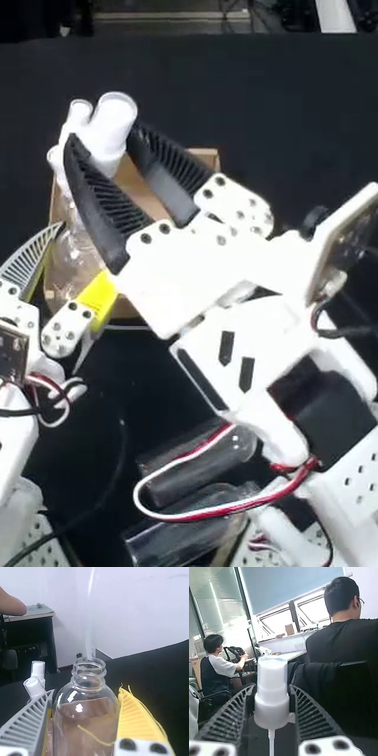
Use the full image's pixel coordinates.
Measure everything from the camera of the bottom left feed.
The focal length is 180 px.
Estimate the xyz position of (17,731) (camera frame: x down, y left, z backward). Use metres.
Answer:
(0.033, 0.036, -0.082)

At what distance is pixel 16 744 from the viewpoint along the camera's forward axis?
7.5cm

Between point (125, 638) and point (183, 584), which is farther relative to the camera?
point (125, 638)

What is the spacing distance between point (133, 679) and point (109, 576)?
832 millimetres

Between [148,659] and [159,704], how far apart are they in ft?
0.81

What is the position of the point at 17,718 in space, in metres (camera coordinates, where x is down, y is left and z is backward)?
(0.029, 0.039, -0.089)

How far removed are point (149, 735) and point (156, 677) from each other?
46.2 centimetres

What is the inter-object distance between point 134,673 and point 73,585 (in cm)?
125.2

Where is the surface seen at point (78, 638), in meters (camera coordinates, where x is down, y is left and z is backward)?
(-0.224, 0.151, -1.725)

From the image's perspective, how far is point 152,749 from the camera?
0.245 feet

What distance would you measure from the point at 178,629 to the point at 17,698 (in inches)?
28.08

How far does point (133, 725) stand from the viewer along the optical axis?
0.306ft

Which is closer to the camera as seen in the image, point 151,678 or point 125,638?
point 151,678

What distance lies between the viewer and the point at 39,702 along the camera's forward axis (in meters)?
0.10

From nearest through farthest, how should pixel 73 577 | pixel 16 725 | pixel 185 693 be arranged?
pixel 16 725 → pixel 185 693 → pixel 73 577

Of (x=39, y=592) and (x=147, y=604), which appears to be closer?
(x=147, y=604)

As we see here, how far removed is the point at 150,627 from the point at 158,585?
0.20 metres

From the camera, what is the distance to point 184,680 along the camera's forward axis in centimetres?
50.4

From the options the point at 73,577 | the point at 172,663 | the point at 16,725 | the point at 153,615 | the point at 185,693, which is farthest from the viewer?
the point at 73,577

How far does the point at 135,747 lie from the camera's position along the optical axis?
2.93 inches

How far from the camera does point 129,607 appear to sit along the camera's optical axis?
3.403 ft

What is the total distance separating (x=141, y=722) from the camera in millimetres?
94

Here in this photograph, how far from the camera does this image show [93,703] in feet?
0.36
